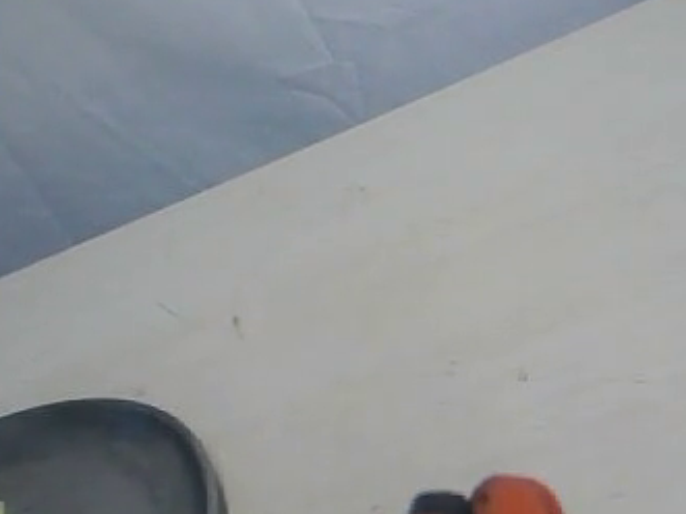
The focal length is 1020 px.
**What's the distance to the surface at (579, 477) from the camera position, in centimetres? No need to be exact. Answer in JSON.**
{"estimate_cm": 34}

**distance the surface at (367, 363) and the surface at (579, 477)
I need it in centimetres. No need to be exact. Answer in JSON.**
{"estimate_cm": 13}

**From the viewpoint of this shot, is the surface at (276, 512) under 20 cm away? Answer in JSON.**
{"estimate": false}

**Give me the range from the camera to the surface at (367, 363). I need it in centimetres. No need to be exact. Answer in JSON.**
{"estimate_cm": 45}

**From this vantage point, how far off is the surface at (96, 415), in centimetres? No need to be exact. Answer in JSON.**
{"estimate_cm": 48}

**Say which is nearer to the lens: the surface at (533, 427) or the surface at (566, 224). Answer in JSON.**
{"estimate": "surface at (533, 427)"}

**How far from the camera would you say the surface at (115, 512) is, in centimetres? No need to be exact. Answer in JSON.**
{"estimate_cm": 43}

